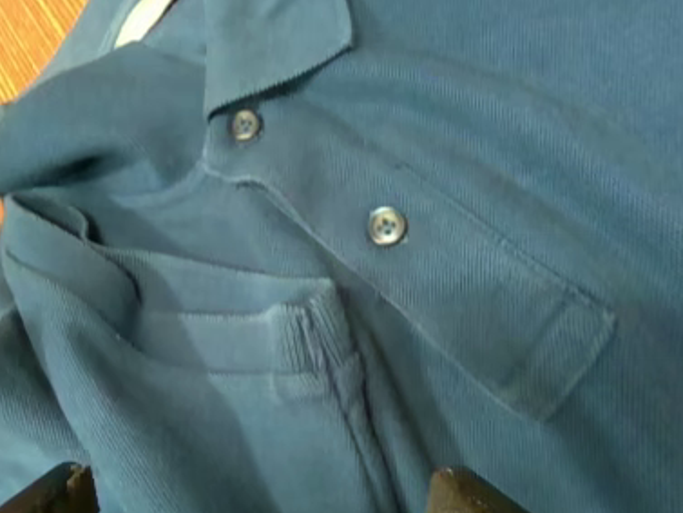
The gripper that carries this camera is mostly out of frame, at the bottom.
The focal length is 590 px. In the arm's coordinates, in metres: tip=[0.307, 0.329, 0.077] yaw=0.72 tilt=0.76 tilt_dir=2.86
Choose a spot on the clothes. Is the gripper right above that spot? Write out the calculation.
Clothes: pixel (537, 120)
Going straight down, the gripper lands at: (375, 459)
Error right in the image: about 0.044 m
Error up in the image: about 0.093 m
Image right, in the arm's axes = (cos(yaw), sin(yaw)) = (cos(0.72), sin(0.72)) = (0.752, 0.659)
Image up, in the arm's axes = (-sin(yaw), cos(yaw)) = (-0.659, 0.752)
Move = error right * image right + error up * image up = 0.044 * (0.752, 0.659) + 0.093 * (-0.659, 0.752) = (-0.028, 0.099) m
Goal = tip + move = (0.307, 0.329) + (-0.028, 0.099) = (0.279, 0.428) m
Length of the move = sqrt((-0.028)^2 + 0.099^2) = 0.103 m
Lined up (within 0.02 m)? 0.103 >= 0.02, so no
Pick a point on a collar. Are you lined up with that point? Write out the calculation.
Collar: pixel (265, 29)
Going straight down, the gripper lands at: (375, 459)
Error right in the image: about -0.036 m
Error up in the image: about 0.137 m
Image right, in the arm's axes = (cos(yaw), sin(yaw)) = (cos(0.72), sin(0.72)) = (0.752, 0.659)
Image up, in the arm's axes = (-sin(yaw), cos(yaw)) = (-0.659, 0.752)
Move = error right * image right + error up * image up = -0.036 * (0.752, 0.659) + 0.137 * (-0.659, 0.752) = (-0.117, 0.079) m
Goal = tip + move = (0.307, 0.329) + (-0.117, 0.079) = (0.190, 0.408) m
Length of the move = sqrt((-0.117)^2 + 0.079^2) = 0.141 m
Lined up (within 0.02 m)? 0.141 >= 0.02, so no
